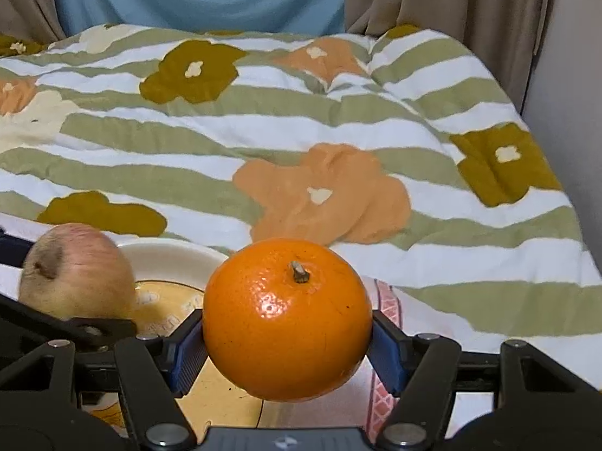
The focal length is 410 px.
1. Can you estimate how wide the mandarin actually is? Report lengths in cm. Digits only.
5.2
